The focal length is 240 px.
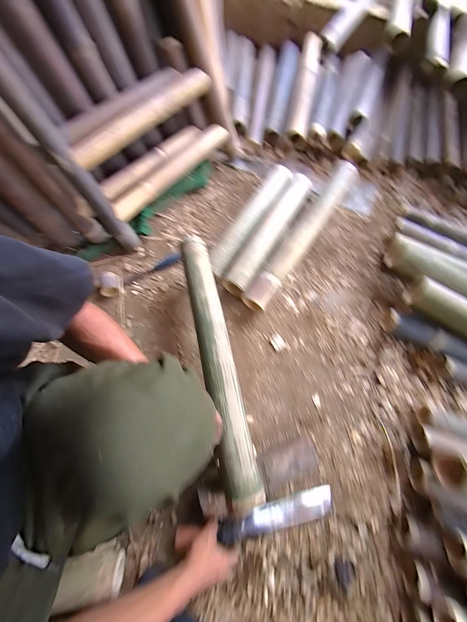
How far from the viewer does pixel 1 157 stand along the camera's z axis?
55.7cm

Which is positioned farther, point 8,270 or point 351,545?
point 351,545

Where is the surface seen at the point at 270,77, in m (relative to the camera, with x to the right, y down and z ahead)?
(0.169, -1.067, 1.077)

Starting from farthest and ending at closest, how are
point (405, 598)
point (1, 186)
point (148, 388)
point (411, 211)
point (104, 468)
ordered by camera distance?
point (411, 211), point (1, 186), point (405, 598), point (148, 388), point (104, 468)

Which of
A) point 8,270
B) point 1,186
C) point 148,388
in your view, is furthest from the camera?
point 1,186

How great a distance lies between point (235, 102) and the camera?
3.366 ft

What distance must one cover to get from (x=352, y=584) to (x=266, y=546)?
0.186 metres

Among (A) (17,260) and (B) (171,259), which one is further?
(B) (171,259)

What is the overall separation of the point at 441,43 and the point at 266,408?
4.719 feet

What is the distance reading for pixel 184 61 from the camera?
70.2cm

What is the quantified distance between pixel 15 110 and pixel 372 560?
1.220m

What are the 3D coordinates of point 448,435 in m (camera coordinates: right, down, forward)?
(0.473, 0.273, 0.520)

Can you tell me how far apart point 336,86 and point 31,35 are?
37.96 inches

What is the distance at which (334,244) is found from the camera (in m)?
0.797

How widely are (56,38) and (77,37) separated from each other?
0.053 m

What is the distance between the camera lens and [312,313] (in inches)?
27.79

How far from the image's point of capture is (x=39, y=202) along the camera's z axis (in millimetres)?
648

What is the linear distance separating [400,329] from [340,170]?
55.6 centimetres

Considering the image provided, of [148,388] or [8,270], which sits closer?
[148,388]

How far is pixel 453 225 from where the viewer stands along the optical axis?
0.789m

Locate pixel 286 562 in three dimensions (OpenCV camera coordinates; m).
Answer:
(0.109, 0.524, 0.492)

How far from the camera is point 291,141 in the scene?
854 millimetres

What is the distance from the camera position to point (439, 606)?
435 mm
